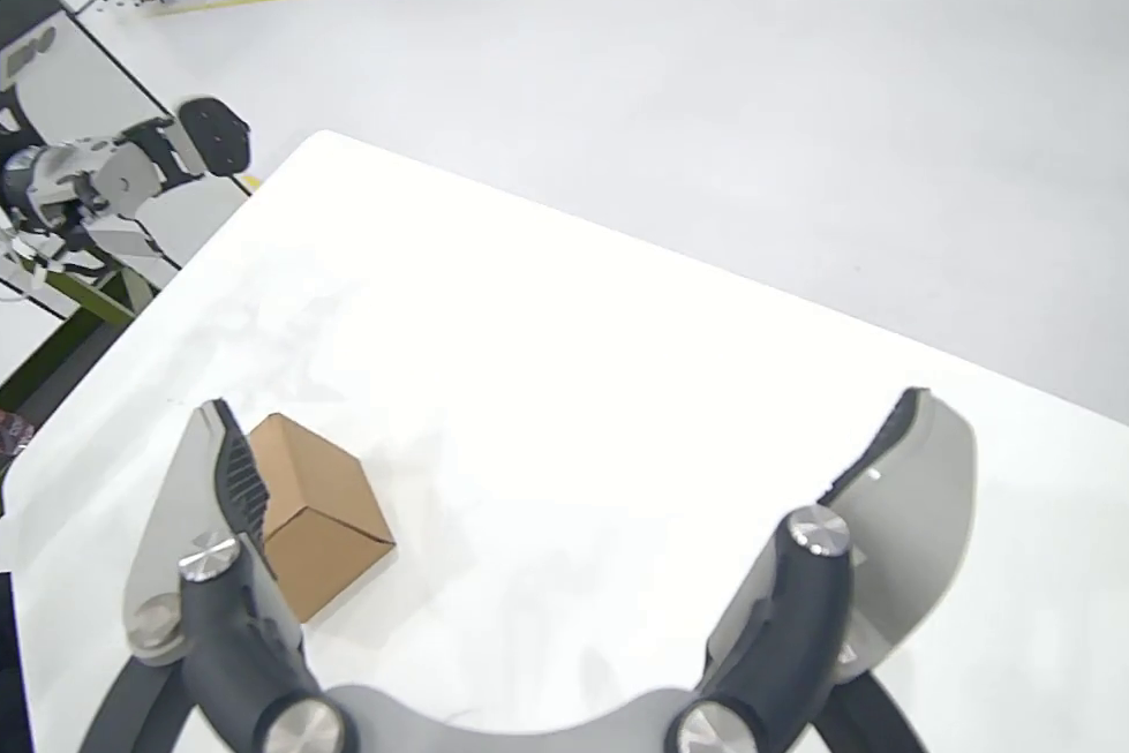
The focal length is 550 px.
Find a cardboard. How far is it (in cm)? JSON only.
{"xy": [326, 529], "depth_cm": 30.9}
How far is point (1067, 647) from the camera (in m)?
0.191
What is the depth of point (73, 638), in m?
0.439
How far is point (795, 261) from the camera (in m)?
1.047
